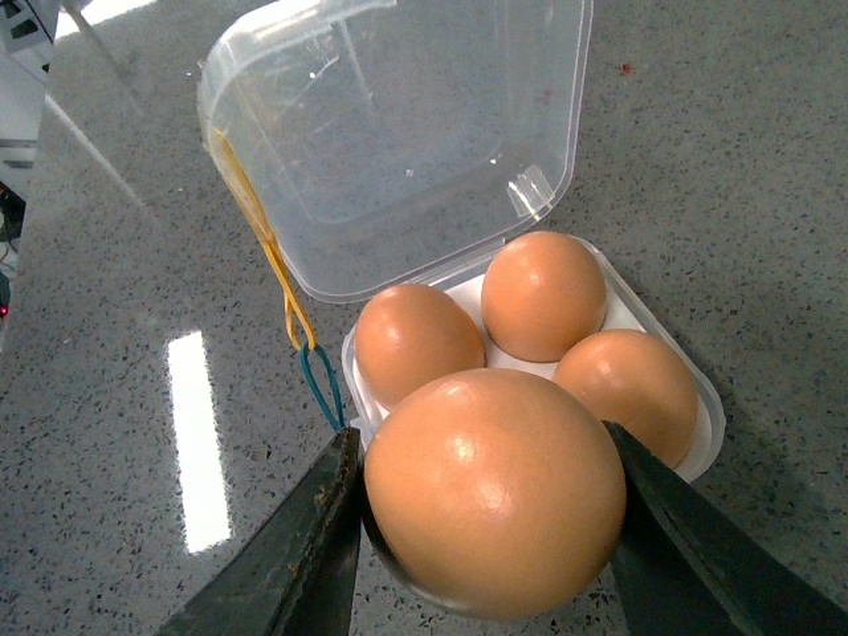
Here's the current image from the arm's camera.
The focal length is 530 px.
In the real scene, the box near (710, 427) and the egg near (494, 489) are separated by 9.7 centimetres, point to point.
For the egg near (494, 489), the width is 3.9 centimetres.
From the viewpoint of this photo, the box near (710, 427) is 14.3 centimetres away.
